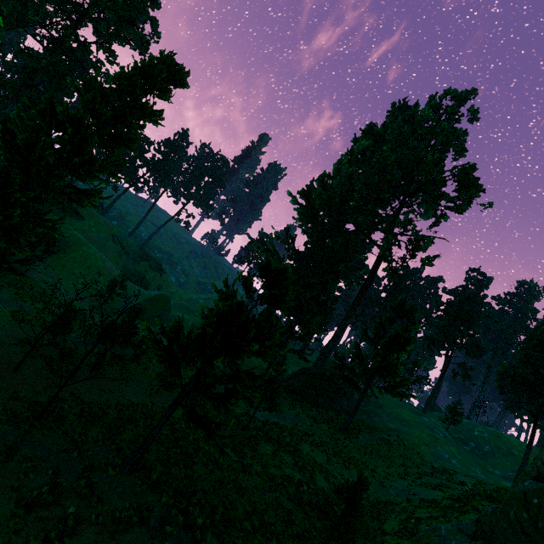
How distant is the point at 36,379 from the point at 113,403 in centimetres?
485

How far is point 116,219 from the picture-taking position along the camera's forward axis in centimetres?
7781

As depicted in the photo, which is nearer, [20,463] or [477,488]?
[20,463]

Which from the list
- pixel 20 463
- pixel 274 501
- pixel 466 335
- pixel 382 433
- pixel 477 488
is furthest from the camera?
pixel 466 335

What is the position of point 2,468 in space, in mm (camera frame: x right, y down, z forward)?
(-9782, 7133, 9859)

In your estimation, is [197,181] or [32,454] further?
[197,181]

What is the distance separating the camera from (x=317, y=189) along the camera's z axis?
175ft

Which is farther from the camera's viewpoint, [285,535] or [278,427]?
[278,427]

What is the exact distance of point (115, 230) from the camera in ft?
203

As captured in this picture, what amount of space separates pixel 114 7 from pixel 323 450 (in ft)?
205

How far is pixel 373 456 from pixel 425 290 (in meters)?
62.4

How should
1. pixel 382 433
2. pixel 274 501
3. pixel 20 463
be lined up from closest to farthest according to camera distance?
pixel 20 463
pixel 274 501
pixel 382 433

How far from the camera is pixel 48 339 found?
74.4 ft

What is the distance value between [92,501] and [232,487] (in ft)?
19.3

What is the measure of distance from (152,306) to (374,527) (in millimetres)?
36811

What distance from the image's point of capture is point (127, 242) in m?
64.0

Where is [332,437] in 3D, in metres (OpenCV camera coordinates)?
(5.86, 15.95, 26.23)

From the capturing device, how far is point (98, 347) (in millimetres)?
26297

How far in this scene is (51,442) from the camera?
1227 cm

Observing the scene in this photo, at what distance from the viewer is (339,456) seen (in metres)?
22.9

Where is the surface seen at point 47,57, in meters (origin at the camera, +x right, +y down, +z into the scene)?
(-31.75, -30.30, 38.41)

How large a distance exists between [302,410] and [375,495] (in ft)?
41.6

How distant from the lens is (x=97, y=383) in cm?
2100
